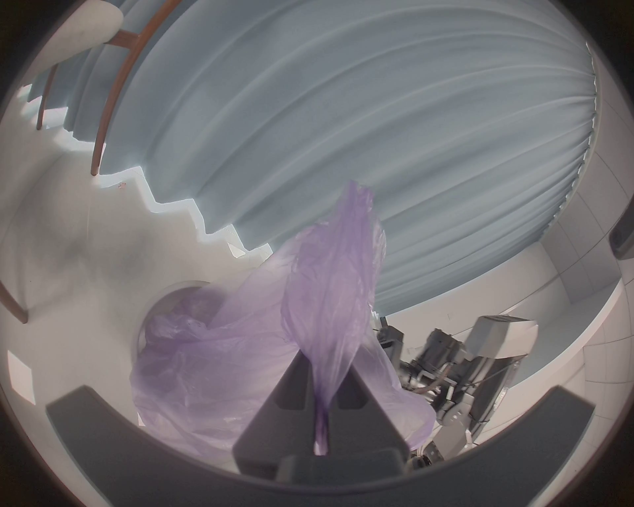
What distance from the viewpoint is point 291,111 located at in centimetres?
34.2

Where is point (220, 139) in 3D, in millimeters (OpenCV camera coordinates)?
(-236, -281, 335)

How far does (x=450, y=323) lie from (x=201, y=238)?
8.595 ft

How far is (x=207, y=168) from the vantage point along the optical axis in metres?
0.411

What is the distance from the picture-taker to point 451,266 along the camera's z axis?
1.160 metres

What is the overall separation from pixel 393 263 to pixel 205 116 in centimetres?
105.4

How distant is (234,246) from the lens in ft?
2.162

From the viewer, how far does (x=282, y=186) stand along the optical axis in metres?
0.522

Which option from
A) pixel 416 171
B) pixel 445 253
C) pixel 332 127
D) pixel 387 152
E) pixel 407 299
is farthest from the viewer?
pixel 407 299

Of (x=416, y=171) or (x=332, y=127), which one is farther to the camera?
(x=416, y=171)

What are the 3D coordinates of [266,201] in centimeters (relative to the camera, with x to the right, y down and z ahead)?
(-17.5, -18.0, 55.8)

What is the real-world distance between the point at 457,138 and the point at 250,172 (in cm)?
60.8

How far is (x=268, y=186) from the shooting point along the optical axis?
456 mm

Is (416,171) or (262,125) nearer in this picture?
(262,125)

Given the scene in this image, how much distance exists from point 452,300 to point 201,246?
257.4 centimetres

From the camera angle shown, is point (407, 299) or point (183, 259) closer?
point (183, 259)

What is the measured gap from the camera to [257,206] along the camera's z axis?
0.572 metres

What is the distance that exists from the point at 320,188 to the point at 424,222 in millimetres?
513

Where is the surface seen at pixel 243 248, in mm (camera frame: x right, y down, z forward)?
(-306, -25, 674)

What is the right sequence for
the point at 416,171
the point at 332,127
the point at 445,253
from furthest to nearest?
the point at 445,253, the point at 416,171, the point at 332,127

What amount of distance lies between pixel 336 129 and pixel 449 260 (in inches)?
48.68

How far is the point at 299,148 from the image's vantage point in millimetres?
369

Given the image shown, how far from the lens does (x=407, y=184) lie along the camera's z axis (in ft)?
1.820
